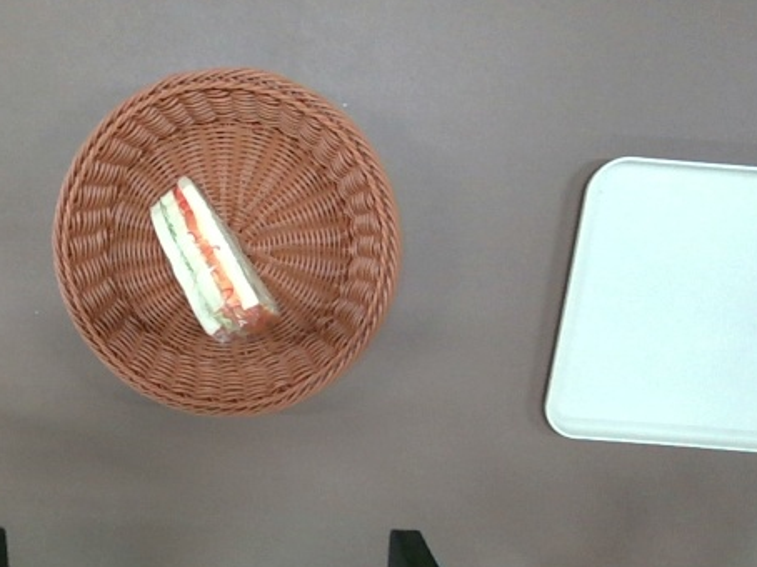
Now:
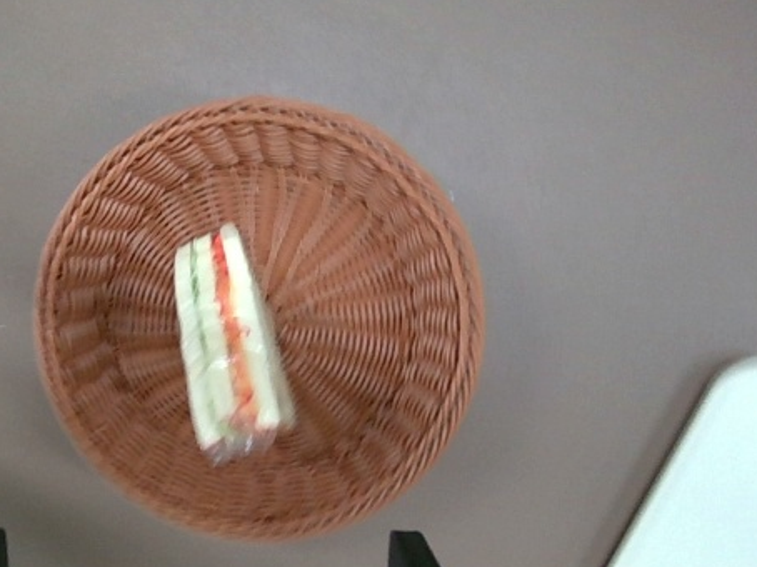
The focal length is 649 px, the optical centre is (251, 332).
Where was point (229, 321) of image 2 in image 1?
[202, 244]
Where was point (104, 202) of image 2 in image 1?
[85, 189]
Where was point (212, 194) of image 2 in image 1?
[164, 159]
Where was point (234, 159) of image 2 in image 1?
[172, 127]
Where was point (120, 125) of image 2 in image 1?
[79, 129]
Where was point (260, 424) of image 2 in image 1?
[246, 305]
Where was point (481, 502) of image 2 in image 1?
[442, 333]
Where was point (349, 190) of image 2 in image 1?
[264, 124]
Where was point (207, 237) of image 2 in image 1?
[170, 192]
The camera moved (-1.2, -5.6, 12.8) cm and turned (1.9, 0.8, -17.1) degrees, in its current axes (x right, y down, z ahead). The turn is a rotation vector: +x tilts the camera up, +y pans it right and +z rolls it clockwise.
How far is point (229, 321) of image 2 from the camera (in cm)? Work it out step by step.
In image 1: (202, 244)
Lens distortion: small
With the camera's turn undone = (202, 244) rotated by (-1.9, -0.8, 17.1) degrees = (218, 254)
Parallax in y = 254 - 321 = -67 px
Pixels from centre = 254 - 332 = -78 px
Depth = (focal length * move down - pixels from centre * move ahead) / parallax = (649 * (-5.6) - (-78) * 12.8) / (-67) = (-3634.4 - (-998.4)) / (-67) = -2636 / (-67) = 39.3 cm
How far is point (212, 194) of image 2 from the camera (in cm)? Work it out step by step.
In image 1: (164, 159)
Lens distortion: small
With the camera's turn undone = (164, 159) rotated by (-1.9, -0.8, 17.1) degrees = (207, 162)
Parallax in y = 162 - 194 = -32 px
Pixels from centre = 162 - 332 = -170 px
Depth = (focal length * move down - pixels from centre * move ahead) / parallax = (649 * (-5.6) - (-170) * 12.8) / (-32) = (-3634.4 - (-2176)) / (-32) = -1458.4 / (-32) = 45.6 cm
